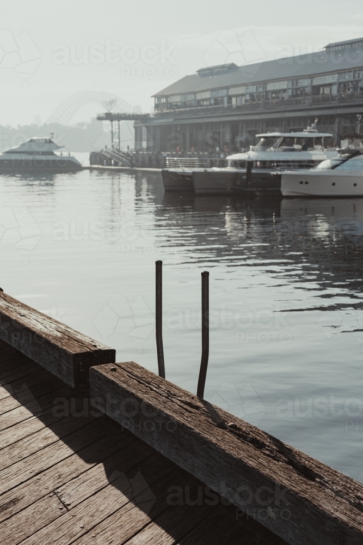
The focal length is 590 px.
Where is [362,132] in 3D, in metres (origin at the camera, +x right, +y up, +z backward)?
(15.23, 11.73, -49.38)

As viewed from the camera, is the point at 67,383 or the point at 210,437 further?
the point at 67,383

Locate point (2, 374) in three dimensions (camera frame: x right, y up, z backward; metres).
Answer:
(-1.32, -0.75, -4.33)

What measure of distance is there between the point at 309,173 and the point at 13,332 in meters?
31.4

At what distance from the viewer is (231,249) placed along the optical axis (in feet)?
56.9

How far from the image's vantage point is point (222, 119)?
61.2 meters

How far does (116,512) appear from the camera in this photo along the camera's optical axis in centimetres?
265

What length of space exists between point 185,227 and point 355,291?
11.5 meters

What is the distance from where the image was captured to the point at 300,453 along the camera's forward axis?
2627 mm

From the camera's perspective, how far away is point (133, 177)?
5612cm

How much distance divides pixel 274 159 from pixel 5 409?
3415 cm

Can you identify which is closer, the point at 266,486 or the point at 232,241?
the point at 266,486

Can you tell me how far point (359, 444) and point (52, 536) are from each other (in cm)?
380

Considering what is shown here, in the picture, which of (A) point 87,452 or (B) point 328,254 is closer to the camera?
(A) point 87,452

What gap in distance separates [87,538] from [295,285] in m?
10.2

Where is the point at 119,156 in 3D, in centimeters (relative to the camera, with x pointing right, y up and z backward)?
(-779, 1458, -7375)

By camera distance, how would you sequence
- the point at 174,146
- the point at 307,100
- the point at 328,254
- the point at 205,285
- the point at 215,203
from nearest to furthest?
the point at 205,285 < the point at 328,254 < the point at 215,203 < the point at 307,100 < the point at 174,146

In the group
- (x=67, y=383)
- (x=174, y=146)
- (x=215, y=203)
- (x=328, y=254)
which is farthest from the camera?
(x=174, y=146)

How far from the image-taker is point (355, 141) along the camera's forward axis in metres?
36.2

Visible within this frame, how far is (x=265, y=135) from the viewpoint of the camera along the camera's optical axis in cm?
3753

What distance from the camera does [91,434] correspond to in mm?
3355

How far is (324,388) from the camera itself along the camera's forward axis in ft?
22.7

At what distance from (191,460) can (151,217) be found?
78.2ft
